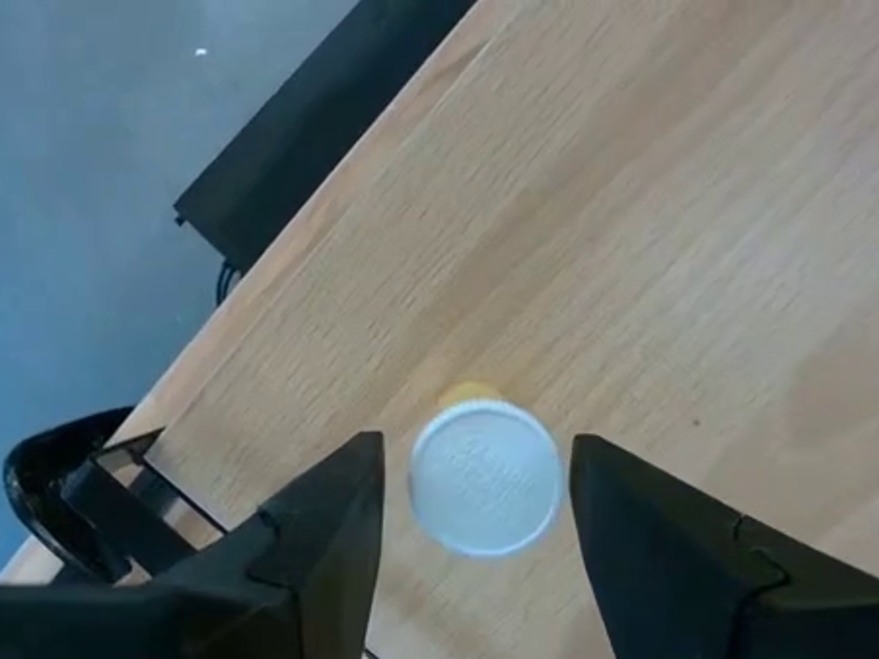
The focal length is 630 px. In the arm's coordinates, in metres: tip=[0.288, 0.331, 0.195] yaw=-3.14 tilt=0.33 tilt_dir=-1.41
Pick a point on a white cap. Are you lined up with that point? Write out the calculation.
White cap: pixel (483, 477)
Spot straight below the gripper: (490, 465)
Offset right in the image ≈ -0.001 m
Offset up in the image ≈ -0.001 m
Image right, in the arm's axes = (cos(yaw), sin(yaw)) = (cos(-3.14), sin(-3.14)) = (-1.000, -0.002)
Image up, in the arm's axes = (-sin(yaw), cos(yaw)) = (0.002, -1.000)
Move = offset right × image right + offset up × image up = -0.001 × (-1.000, -0.002) + (-0.001) × (0.002, -1.000) = (0.001, 0.001) m
Target = tip + move = (0.288, 0.331) + (0.001, 0.001) = (0.289, 0.332) m
Length of the move = √(0.001² + 0.001²) = 0.001 m
Lined up (within 0.02 m)? 0.001 < 0.02, so yes
